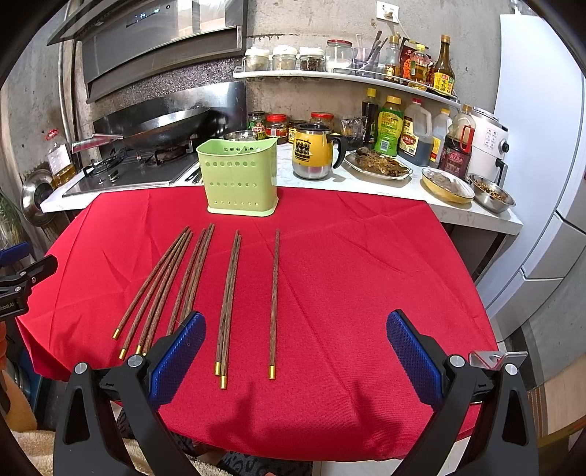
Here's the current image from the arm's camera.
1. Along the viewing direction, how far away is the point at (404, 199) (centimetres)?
Around 50.2 cm.
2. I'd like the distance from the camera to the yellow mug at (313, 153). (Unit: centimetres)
Looks like 49.9 cm.
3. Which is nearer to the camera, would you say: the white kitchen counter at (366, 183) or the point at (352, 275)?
That would be the point at (352, 275).
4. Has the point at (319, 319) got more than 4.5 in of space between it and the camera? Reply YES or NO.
YES
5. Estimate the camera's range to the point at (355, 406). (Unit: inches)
It's roughly 7.5 in from the lens.
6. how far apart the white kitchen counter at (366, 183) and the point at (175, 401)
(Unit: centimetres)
I get 60.5 cm.
